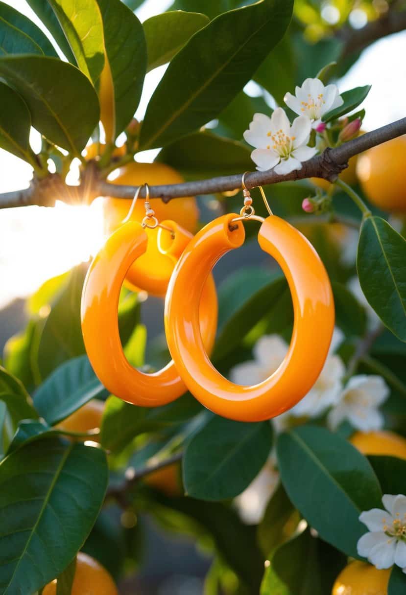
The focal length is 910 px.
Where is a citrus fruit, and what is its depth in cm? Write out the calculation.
Location: (84, 418)
Edge pixels: (61, 429), (104, 407)
Size in pixels = √((104 − 61)² + (429 − 407)²) = 48 px
Actual size ≈ 2.4 cm
Depth = focal length × actual size / size in pixels = 910 × 2.4 / 48 = 45.5 cm
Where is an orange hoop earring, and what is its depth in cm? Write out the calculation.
Location: (304, 317)
Edge pixels: (247, 191), (250, 419)
Size in pixels = √((250 − 247)² + (419 − 191)²) = 228 px
Actual size ≈ 8.2 cm
Depth = focal length × actual size / size in pixels = 910 × 8.2 / 228 = 32.7 cm
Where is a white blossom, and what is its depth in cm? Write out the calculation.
Location: (279, 142)
Edge pixels: (245, 130), (315, 154)
Size in pixels = √((315 − 245)² + (154 − 130)²) = 74 px
Actual size ≈ 2.8 cm
Depth = focal length × actual size / size in pixels = 910 × 2.8 / 74 = 34.4 cm
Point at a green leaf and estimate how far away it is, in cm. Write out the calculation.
Location: (328, 484)
Edge pixels: (297, 427), (358, 556)
Size in pixels = √((358 − 297)² + (556 − 427)²) = 143 px
Actual size ≈ 6.0 cm
Depth = focal length × actual size / size in pixels = 910 × 6.0 / 143 = 38.2 cm
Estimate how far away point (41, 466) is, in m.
0.38
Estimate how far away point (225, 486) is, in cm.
39.6
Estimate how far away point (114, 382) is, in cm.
33.5
